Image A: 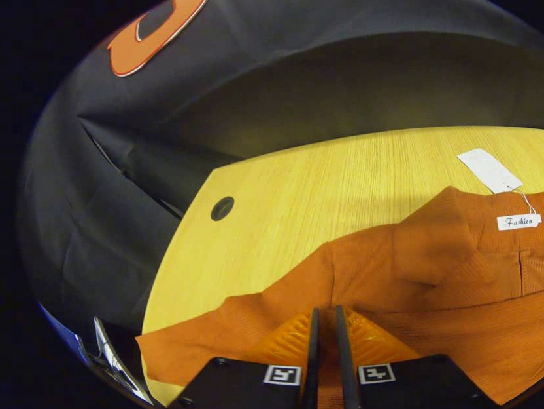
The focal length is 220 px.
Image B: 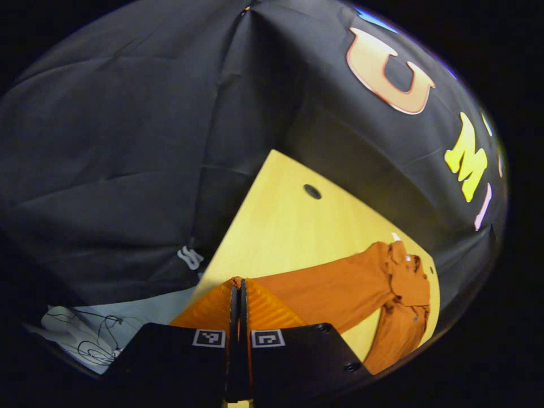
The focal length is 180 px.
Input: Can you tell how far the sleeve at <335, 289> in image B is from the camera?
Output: 22.9 centimetres
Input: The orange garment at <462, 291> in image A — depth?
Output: 9.2 centimetres
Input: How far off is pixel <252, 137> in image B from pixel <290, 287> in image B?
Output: 45.9 centimetres
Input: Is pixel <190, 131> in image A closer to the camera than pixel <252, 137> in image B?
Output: yes
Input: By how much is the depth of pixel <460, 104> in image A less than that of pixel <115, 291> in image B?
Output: 28.8 centimetres
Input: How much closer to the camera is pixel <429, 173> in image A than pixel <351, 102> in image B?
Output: 17.9 centimetres
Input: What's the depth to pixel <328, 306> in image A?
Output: 15.4 centimetres
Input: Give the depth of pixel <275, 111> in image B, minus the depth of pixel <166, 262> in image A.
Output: 5.8 centimetres
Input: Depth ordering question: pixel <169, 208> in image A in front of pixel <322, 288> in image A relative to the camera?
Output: no
